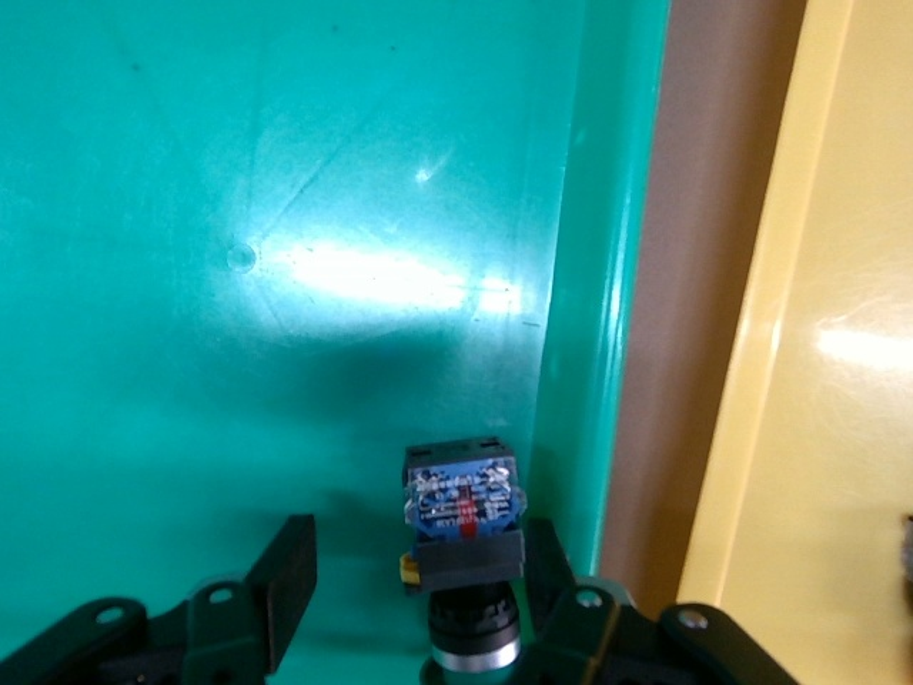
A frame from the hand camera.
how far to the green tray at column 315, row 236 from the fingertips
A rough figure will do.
11 centimetres

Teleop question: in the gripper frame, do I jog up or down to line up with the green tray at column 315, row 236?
up

